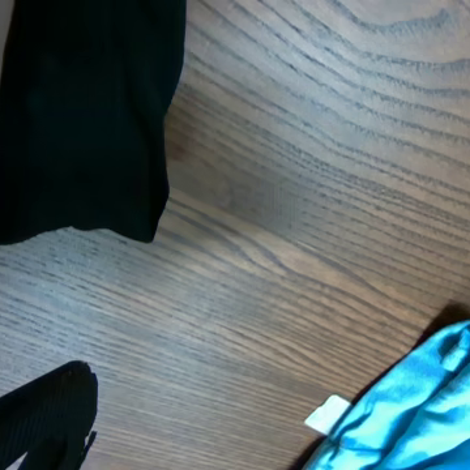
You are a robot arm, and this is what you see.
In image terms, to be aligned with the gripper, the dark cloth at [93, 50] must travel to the right.
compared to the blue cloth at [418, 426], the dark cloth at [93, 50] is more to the left in this shot.
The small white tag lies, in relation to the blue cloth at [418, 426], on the left side of it in the image.
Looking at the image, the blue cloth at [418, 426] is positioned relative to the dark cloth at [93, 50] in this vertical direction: down.
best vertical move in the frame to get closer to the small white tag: down
